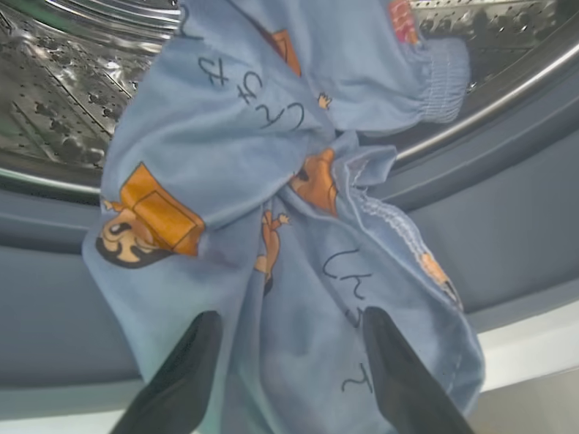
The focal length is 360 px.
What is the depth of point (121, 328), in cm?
11.5
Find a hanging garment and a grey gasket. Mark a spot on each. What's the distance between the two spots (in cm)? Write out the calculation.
Hanging garment: at (288, 241), depth ≈ 11.9 cm
Grey gasket: at (566, 184), depth ≈ 12.5 cm
Offset across the image ≈ 10.1 cm
Depth offset = 12.5 - 11.9 = 0.6 cm
Straight-line distance = sqrt(offset across the image^2 + depth offset^2) = sqrt(10.1^2 + 0.6^2) = 10.1 cm
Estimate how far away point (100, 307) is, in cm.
11.6
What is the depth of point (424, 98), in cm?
14.5
